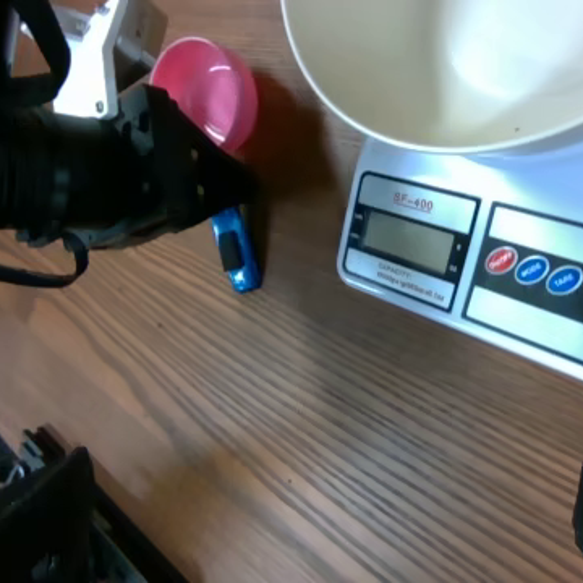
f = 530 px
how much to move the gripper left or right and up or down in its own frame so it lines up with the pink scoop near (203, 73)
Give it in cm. Left by 9.3 centimeters; up by 5.8 centimeters.
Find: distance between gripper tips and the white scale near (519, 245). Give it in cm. ~16.3 centimeters.
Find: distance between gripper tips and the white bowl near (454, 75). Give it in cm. ~19.4 centimeters.
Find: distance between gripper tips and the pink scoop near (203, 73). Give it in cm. ~31.5 centimeters.
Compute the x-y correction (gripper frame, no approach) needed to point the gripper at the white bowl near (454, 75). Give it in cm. Right by 4.8 centimeters; up by 6.2 centimeters.
